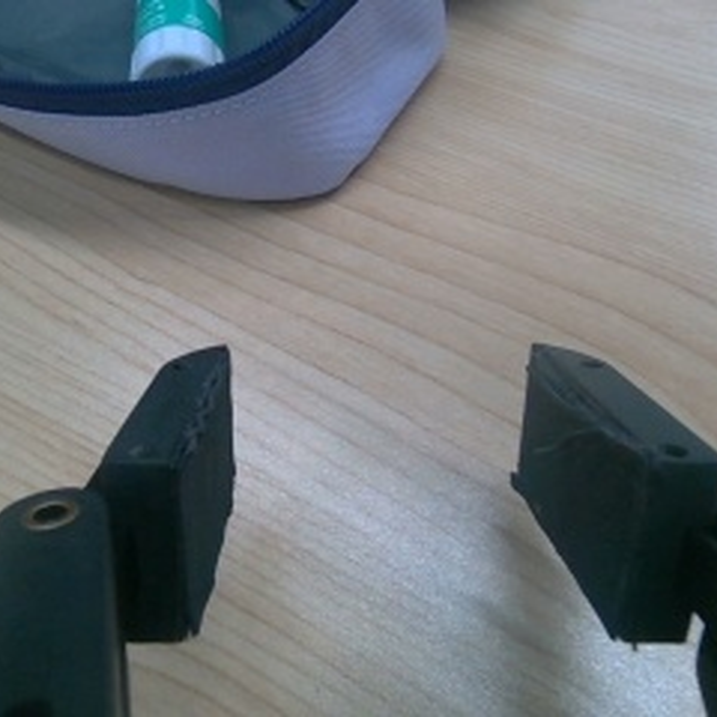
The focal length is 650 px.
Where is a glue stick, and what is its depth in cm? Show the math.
Position in the image: (177, 37)
Edges: (135, 40), (222, 40)
Size in the image = 222 - 135 = 87 px
True size ≈ 2.3 cm
Distance = focal length * true size / size in the image = 650 * 2.3 / 87 = 17.2 cm
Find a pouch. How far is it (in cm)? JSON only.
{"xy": [258, 126], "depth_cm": 14.7}
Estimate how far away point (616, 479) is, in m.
0.074
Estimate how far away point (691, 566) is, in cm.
7.1
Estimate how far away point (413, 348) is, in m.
0.140
